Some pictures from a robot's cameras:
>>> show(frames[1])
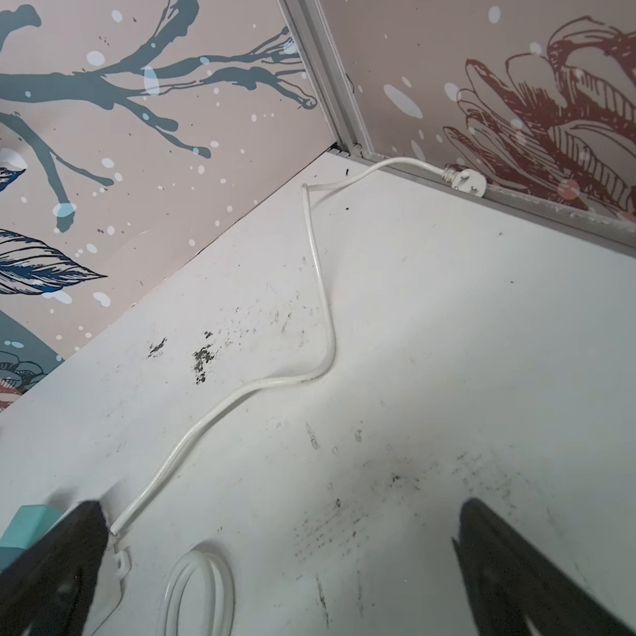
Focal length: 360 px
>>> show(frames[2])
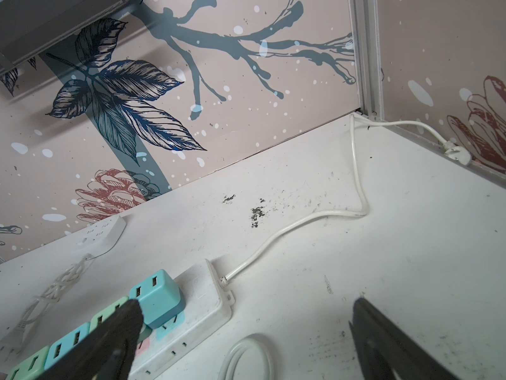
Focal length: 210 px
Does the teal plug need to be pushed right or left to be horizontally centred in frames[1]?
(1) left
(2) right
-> 2
